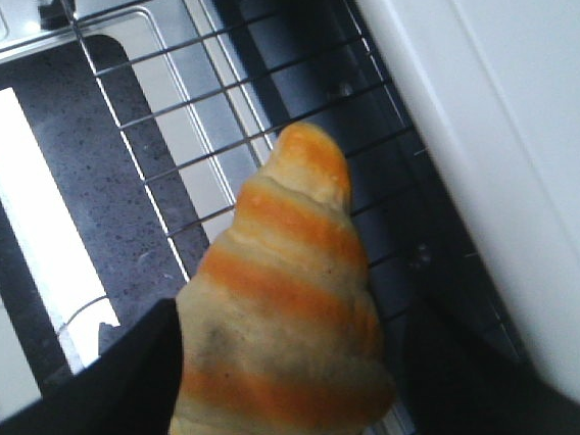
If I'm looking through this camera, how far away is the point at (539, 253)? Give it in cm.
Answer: 8.4 cm.
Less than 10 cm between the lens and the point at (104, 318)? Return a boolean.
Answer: False
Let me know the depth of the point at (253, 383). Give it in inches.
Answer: 5.3 in.
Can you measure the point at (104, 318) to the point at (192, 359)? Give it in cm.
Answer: 14.6 cm.
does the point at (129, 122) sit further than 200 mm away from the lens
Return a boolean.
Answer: True
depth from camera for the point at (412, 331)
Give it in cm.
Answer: 10.5 cm.
